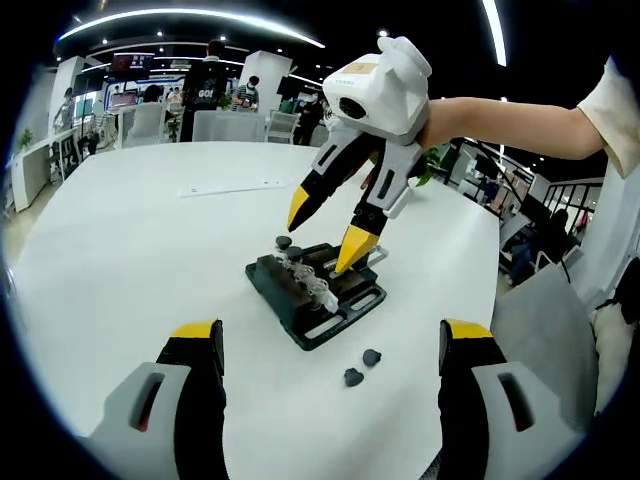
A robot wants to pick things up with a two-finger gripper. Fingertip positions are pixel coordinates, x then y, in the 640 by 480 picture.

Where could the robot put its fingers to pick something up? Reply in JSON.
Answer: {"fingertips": [[365, 373], [374, 347]]}

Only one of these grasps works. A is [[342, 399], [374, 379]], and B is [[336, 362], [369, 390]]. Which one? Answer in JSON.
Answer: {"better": "B", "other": "slips"}

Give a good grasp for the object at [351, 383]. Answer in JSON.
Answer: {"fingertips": [[336, 365], [365, 391]]}

